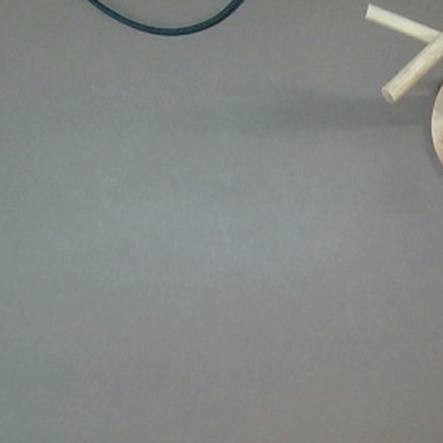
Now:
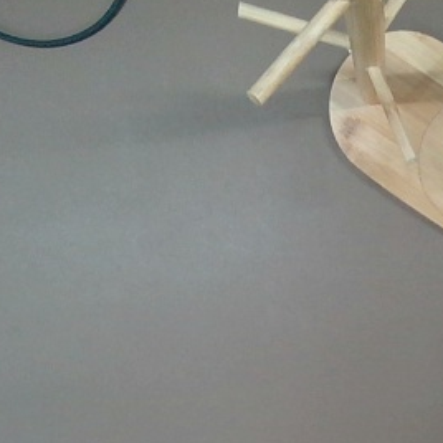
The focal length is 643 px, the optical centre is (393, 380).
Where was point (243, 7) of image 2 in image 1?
[372, 9]
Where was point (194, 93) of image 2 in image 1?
[300, 90]
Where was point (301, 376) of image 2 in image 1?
[372, 378]
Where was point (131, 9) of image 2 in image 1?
[250, 4]
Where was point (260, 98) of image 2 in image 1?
[394, 95]
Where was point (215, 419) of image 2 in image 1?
[282, 411]
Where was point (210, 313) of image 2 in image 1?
[290, 306]
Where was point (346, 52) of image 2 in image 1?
out of view
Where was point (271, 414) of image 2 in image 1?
[338, 412]
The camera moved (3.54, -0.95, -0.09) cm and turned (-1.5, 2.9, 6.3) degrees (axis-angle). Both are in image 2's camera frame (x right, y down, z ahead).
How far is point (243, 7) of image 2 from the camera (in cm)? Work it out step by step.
Same point in image 1: (372, 9)
Lens distortion: too large to triangulate
Depth ≈ 42.0 cm
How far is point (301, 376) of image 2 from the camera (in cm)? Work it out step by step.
Same point in image 1: (372, 378)
Lens distortion: small
With the camera's turn undone = (372, 378) rotated by (1.5, -2.9, -6.3) degrees = (338, 365)
Shift in x = 338 - 301 = 37 px
Pixels from centre = 338 - 393 = -55 px
Depth = (focal length · move right - pixels from centre · move ahead) / shift = (643 · 3.54 - (-55) · (-0.09)) / 37 = (2276.22 - 4.95) / 37 = 2271.27 / 37 = 61.4 cm
